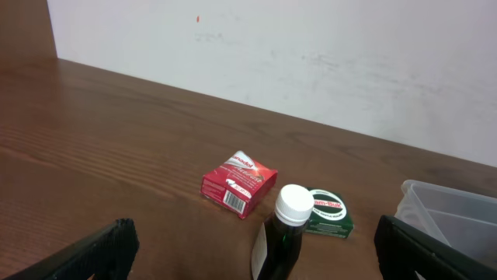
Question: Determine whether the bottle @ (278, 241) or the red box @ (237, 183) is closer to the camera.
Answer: bottle

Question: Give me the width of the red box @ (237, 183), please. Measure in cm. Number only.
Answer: 7.3

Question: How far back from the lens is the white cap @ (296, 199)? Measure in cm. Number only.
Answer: 20.4

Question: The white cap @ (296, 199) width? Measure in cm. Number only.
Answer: 2.9

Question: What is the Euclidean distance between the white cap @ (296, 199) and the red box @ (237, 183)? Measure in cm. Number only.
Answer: 12.6

